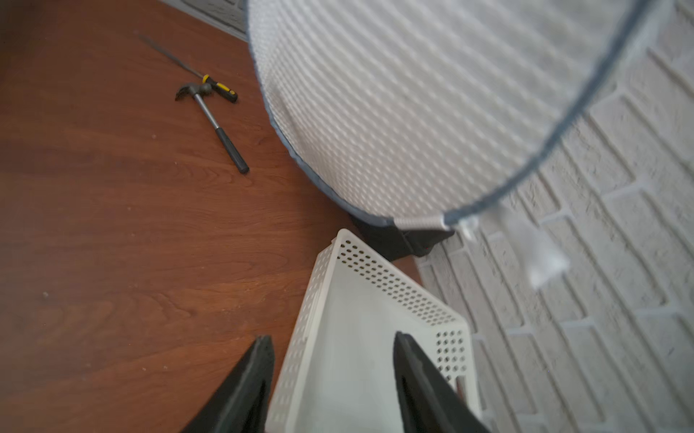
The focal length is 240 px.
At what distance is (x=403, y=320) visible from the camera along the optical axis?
1.567 ft

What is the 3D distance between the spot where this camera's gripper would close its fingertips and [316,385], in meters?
0.288

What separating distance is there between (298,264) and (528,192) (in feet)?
1.548

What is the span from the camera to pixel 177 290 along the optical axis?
28.3 centimetres

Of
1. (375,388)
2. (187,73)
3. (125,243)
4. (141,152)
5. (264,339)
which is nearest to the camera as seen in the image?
(264,339)

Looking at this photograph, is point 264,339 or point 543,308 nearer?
point 264,339

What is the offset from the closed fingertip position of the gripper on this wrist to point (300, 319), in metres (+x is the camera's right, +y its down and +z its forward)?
(-0.049, 0.091, 0.250)

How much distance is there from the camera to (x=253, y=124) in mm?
462

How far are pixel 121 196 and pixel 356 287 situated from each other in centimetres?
35.8

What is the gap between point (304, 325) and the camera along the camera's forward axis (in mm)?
328

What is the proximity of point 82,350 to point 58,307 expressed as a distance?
44 mm

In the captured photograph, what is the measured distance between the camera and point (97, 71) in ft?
1.096

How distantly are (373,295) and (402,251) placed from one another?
0.317 ft

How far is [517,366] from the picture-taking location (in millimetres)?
478

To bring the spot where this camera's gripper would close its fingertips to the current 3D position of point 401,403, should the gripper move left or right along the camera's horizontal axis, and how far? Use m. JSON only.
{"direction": "right", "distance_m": 0.024}

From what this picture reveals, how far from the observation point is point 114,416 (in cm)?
21.5

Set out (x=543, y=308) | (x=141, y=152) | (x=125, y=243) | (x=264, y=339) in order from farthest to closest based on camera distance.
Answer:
(x=543, y=308)
(x=141, y=152)
(x=125, y=243)
(x=264, y=339)

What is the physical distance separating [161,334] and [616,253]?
0.660 m

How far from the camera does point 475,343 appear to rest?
0.539 metres

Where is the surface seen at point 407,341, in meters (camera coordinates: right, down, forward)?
(0.026, 0.043, 0.086)

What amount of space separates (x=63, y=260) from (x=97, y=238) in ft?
0.103

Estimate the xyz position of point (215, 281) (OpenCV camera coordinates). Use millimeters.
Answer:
(-152, 82, 312)

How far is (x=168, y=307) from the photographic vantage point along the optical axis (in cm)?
27.2

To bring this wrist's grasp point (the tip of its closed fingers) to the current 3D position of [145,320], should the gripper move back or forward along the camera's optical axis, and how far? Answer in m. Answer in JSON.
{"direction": "forward", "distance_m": 0.160}

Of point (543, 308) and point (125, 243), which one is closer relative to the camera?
point (125, 243)

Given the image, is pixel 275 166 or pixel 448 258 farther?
pixel 448 258

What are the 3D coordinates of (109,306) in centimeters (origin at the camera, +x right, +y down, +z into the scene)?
(-22.6, 8.9, 24.3)
